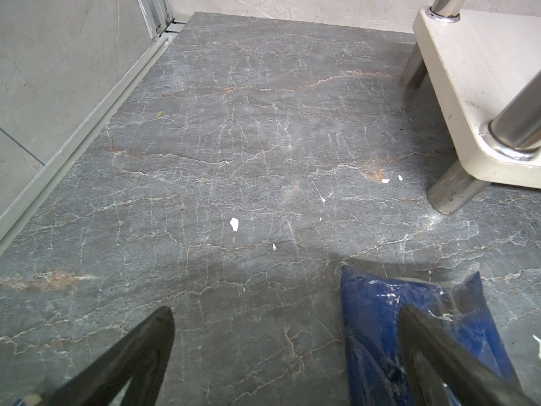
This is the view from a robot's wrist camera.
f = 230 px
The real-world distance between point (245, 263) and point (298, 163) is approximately 9.2 cm.
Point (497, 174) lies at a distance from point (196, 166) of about 20.9 cm.
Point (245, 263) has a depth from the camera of 15.8 cm.
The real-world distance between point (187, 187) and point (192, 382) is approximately 12.1 cm.
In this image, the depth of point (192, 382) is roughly 12.8 cm.
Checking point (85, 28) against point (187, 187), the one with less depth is point (187, 187).
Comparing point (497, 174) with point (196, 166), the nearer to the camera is point (497, 174).
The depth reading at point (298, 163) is 19.9 cm.
